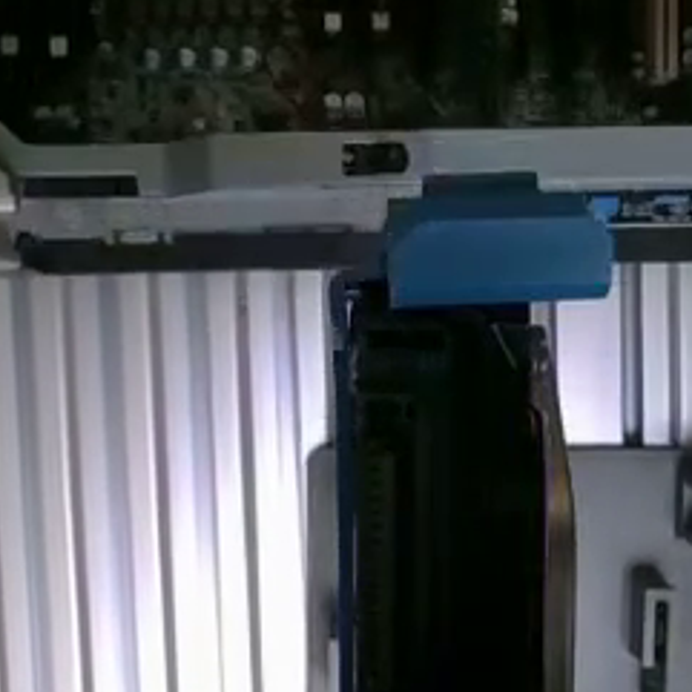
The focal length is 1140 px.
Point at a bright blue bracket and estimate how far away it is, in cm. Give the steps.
Location: (480, 239)
Endpoints: (389, 241), (610, 241)
Size in pixels = 610 - 389 = 221 px
Real size: about 2.3 cm
Depth = focal length * real size / size in pixels = 1140 * 2.3 / 221 = 11.9 cm
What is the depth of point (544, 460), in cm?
11.9
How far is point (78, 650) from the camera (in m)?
0.534
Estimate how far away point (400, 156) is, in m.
0.348
